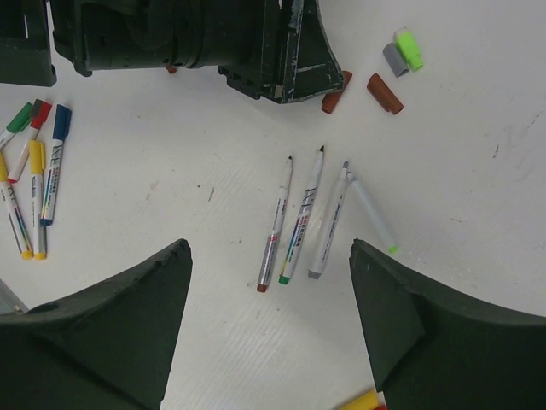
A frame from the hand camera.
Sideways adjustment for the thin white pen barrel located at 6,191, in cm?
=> Laterally, the thin white pen barrel located at 6,191 lies away from the gripper tips by 31.9 cm left.
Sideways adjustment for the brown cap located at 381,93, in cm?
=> Laterally, the brown cap located at 381,93 lies away from the gripper tips by 9.9 cm right.
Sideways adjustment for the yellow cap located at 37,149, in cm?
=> Laterally, the yellow cap located at 37,149 lies away from the gripper tips by 27.9 cm left.
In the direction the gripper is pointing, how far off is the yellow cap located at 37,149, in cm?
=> For the fingertips to be even with the yellow cap located at 37,149, the arm must advance 21.8 cm.
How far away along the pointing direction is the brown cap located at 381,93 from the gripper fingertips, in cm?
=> In the pointing direction, the distance still to close between the jaws and the brown cap located at 381,93 is 19.2 cm.
